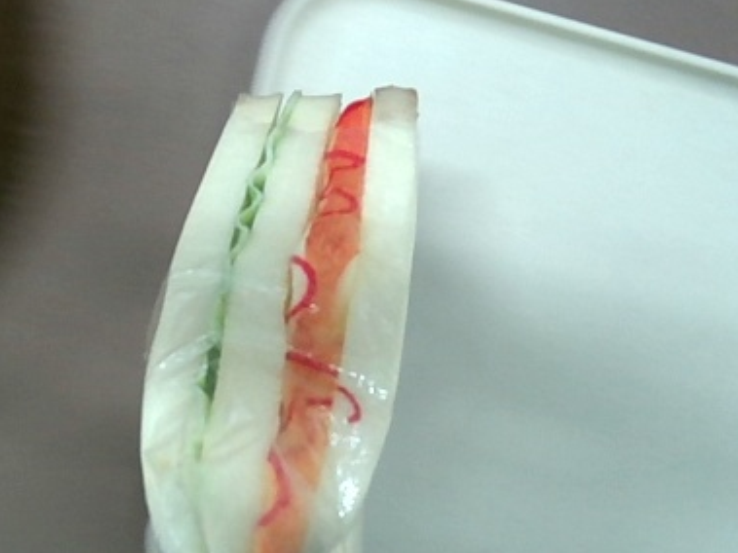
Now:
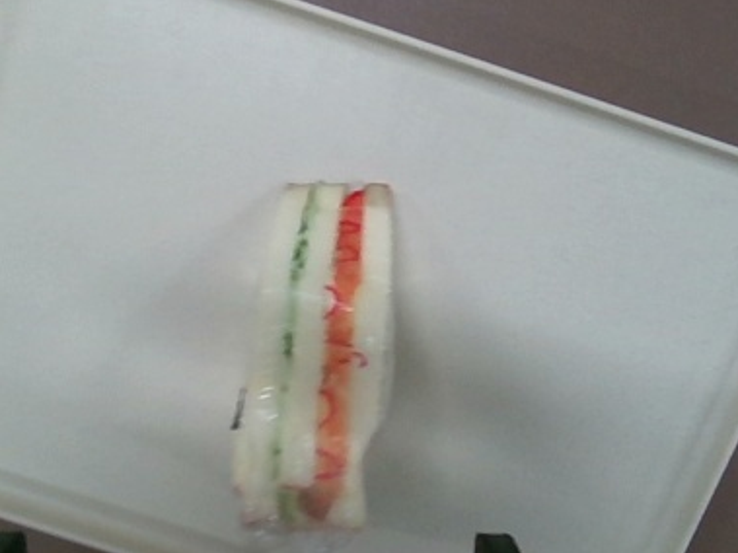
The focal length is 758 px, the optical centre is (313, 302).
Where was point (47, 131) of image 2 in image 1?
hidden
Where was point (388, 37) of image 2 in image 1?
out of view
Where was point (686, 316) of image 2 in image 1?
out of view
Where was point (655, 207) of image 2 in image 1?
out of view
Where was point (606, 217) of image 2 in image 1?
out of view
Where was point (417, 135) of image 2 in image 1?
out of view
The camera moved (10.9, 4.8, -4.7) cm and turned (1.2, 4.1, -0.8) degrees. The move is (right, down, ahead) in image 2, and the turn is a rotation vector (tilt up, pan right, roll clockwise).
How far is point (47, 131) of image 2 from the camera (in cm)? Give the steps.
Same point in image 1: hidden, so can't triangulate
Estimated depth ≈ 33.2 cm
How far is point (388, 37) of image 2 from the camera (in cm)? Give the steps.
Same point in image 1: out of view, so can't triangulate
Estimated depth ≈ 31.6 cm
